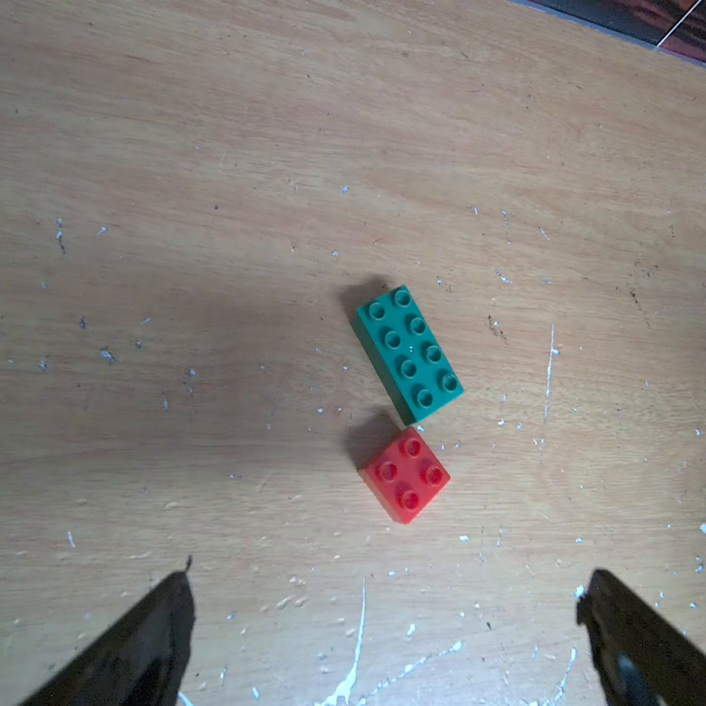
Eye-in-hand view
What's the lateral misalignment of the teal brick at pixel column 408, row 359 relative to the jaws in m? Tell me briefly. Roughly 0.017m right.
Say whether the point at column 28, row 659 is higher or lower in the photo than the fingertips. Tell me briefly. In the photo, the point at column 28, row 659 appears lower than the fingertips.
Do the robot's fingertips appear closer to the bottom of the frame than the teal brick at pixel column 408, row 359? Yes.
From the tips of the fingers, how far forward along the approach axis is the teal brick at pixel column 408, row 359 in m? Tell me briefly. Still 0.124m.
